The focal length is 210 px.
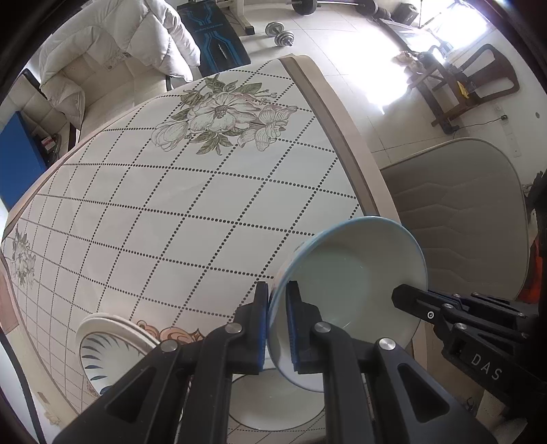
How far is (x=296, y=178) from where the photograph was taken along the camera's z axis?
0.252 metres

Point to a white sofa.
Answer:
(103, 61)

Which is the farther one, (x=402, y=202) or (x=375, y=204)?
(x=402, y=202)

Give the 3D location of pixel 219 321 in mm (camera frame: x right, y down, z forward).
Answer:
(-68, 110, 238)

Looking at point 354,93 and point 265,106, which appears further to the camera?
point 354,93

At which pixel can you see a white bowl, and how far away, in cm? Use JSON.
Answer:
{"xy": [274, 403], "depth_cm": 22.5}

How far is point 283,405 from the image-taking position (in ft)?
0.738

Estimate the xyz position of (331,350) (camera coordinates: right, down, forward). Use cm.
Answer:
(2.0, 4.2, 6.5)

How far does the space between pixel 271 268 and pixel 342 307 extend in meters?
0.107

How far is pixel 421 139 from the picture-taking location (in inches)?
44.08

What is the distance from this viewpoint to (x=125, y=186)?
0.746 ft

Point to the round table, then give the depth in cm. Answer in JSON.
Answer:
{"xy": [171, 212], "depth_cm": 23.5}

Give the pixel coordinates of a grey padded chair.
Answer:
[462, 219]

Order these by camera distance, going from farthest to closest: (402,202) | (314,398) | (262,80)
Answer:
(402,202) > (262,80) > (314,398)

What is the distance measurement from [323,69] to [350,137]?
123.5 cm

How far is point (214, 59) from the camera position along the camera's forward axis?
853 millimetres

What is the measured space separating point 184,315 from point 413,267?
25.3cm

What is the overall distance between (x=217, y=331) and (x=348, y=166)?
10.09 inches

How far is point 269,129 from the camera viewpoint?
250 millimetres

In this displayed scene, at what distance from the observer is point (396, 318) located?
13.5cm

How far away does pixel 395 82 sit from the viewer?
3.650 feet
